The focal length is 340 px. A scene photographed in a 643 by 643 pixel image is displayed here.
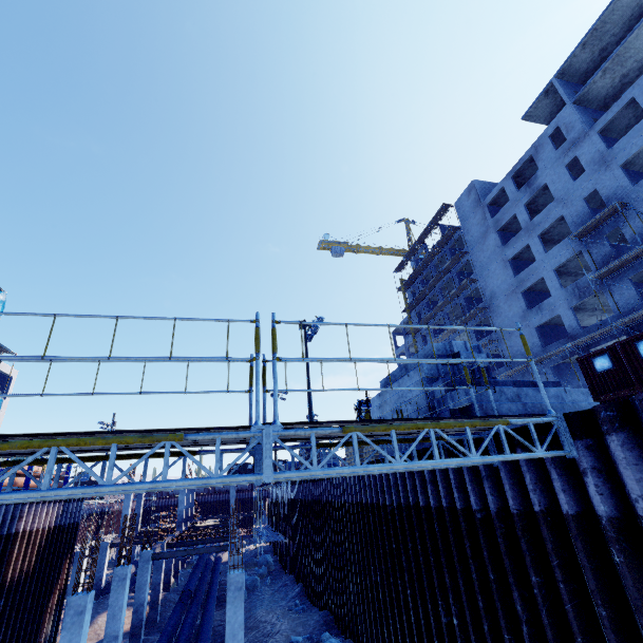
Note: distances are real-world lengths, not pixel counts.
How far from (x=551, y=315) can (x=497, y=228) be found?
12.1m

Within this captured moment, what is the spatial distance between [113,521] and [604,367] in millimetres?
56771

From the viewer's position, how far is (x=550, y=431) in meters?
4.57

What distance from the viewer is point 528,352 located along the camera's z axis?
16.6 ft

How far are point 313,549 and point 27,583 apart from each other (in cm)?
1224

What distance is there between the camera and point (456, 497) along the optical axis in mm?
6790

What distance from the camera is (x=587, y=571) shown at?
4.28 metres

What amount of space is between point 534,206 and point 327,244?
43884mm

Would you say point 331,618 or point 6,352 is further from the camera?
point 6,352

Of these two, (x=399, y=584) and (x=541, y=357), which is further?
(x=541, y=357)

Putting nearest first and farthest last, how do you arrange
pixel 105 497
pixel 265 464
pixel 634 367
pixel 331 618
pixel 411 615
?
pixel 265 464
pixel 411 615
pixel 331 618
pixel 634 367
pixel 105 497

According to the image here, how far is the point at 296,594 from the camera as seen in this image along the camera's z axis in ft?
65.0

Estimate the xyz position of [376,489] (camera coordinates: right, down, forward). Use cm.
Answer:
(174, 533, 1069)

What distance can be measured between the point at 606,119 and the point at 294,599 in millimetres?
41194

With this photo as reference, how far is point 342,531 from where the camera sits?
44.4ft

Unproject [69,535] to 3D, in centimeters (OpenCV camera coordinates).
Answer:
(-1186, 1008, 1571)

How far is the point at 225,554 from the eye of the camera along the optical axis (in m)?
39.3

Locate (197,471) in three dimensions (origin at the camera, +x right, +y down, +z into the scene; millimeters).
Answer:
(-26556, 32237, 72164)

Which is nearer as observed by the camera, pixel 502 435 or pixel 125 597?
pixel 502 435

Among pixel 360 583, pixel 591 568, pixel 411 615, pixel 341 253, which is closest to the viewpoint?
pixel 591 568

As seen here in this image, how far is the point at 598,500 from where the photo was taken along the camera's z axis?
4.19 m

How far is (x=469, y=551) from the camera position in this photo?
251 inches

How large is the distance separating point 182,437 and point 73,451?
1.91 m
